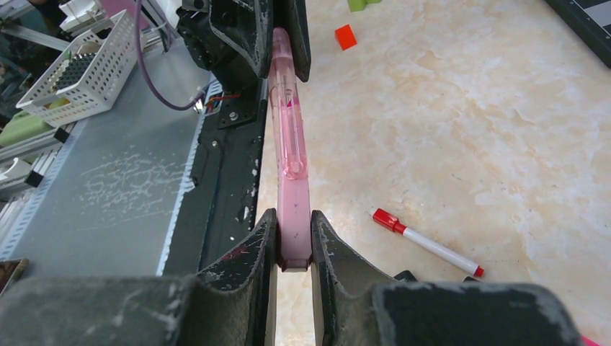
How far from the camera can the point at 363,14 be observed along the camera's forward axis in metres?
0.54

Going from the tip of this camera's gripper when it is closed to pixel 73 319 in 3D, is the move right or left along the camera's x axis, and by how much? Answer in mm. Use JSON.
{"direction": "left", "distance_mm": 20}

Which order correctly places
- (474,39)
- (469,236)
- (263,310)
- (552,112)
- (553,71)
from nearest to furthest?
1. (263,310)
2. (469,236)
3. (552,112)
4. (553,71)
5. (474,39)

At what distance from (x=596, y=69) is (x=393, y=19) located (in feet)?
0.91

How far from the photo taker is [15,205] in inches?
24.49

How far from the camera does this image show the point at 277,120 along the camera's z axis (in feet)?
0.43

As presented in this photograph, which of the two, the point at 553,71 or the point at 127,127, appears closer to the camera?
the point at 553,71

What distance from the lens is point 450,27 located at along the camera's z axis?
436 mm

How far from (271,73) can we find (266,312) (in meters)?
0.11

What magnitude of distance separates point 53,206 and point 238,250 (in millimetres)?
646

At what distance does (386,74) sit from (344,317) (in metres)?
0.43

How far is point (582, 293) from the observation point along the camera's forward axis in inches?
8.90

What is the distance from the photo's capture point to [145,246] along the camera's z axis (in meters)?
0.42

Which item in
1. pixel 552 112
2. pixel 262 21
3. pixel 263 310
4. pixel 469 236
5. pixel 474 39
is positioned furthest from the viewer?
pixel 474 39

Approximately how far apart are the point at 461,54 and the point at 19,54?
12.932 feet

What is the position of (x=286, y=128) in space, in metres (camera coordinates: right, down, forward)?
(-0.008, -0.019, 0.126)

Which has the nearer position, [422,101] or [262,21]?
[262,21]

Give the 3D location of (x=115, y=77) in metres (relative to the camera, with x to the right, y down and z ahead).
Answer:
(-0.446, -0.229, 0.724)

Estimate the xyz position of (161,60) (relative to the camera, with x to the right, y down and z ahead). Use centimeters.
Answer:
(-34.8, -27.6, 74.8)

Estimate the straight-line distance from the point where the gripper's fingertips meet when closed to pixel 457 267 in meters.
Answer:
0.19

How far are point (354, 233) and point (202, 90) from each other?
1.408ft

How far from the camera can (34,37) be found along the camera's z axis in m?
2.46

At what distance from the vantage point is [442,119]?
357 millimetres

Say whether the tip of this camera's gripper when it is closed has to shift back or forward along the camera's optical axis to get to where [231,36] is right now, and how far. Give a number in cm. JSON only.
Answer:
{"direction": "forward", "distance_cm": 3.1}

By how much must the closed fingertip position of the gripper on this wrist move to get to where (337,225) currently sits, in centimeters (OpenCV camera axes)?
(3.8, 3.3, 18.4)

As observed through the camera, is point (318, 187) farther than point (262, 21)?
Yes

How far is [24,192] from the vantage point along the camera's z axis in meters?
0.64
